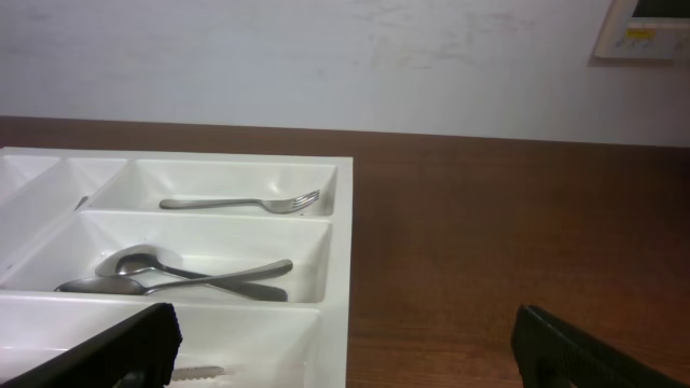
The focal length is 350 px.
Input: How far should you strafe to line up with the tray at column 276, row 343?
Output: 48 mm left
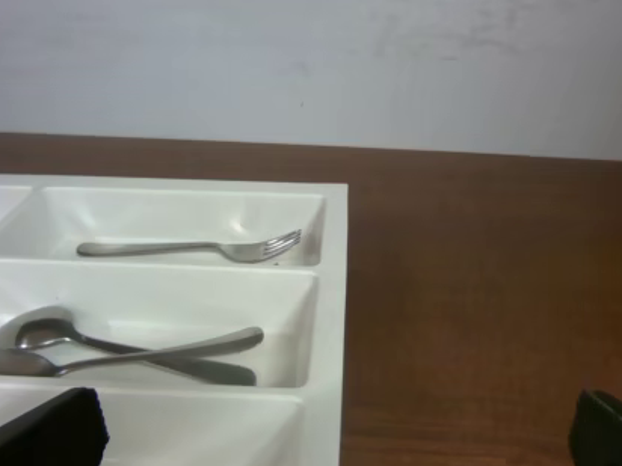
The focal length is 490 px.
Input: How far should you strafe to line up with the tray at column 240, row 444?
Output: 48 mm left
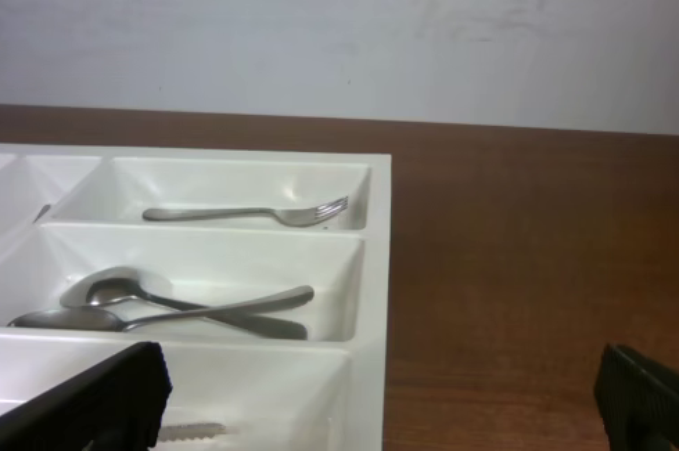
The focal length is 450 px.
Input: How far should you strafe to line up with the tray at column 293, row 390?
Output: 48 mm left
